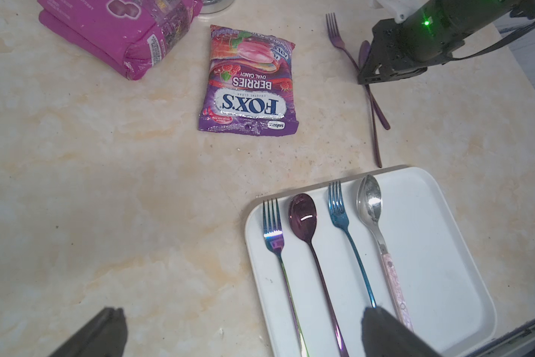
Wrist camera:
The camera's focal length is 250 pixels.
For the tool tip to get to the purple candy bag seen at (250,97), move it 0.024 metres to the right, 0.015 metres up and 0.264 metres forward.
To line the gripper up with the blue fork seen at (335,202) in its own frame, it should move 0.134 metres to the right and 0.099 metres down.
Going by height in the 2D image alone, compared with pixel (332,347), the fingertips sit higher.
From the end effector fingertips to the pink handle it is 0.299 metres.
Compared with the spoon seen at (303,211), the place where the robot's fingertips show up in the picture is lower.
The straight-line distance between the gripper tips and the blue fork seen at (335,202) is 0.268 metres.
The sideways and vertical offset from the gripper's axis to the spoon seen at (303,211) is 0.083 metres to the right and 0.091 metres down.
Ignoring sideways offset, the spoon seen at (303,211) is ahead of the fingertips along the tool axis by 0.180 metres.
